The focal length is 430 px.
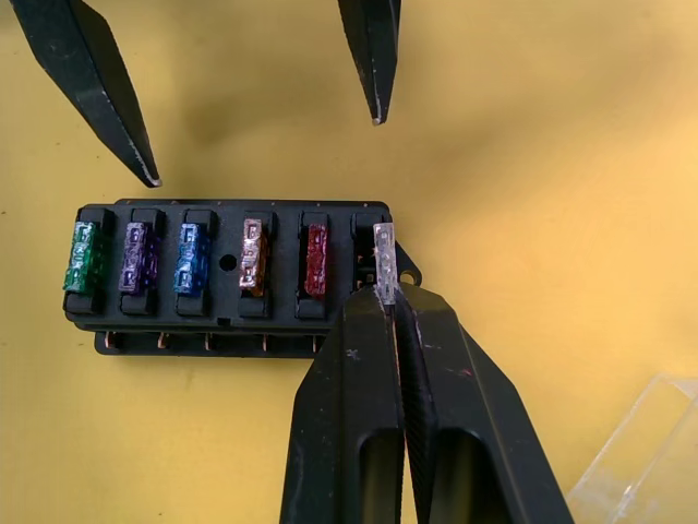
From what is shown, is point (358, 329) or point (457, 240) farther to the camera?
point (457, 240)

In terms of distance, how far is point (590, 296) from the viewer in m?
0.146

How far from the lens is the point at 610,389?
0.455 ft

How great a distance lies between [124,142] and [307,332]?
0.074 m

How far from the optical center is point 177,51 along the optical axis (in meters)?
0.161

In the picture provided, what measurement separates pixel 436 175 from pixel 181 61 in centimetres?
10.5

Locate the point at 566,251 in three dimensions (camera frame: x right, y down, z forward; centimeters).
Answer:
(7.7, -0.3, 15.0)

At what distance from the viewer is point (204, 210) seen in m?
0.121

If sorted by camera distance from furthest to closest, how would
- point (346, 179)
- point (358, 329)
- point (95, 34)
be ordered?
point (346, 179) > point (95, 34) > point (358, 329)

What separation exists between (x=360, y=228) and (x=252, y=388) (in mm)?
62

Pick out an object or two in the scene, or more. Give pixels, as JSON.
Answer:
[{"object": "clear fuse", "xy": [382, 257]}]

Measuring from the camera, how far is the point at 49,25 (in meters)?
0.103

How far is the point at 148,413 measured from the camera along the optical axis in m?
0.134

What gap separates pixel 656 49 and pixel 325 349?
197 mm

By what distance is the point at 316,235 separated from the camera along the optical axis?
116 mm

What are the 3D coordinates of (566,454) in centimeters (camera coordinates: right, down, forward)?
(6.8, 6.1, 13.2)

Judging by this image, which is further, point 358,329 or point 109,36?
point 109,36

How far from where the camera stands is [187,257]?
0.114 meters
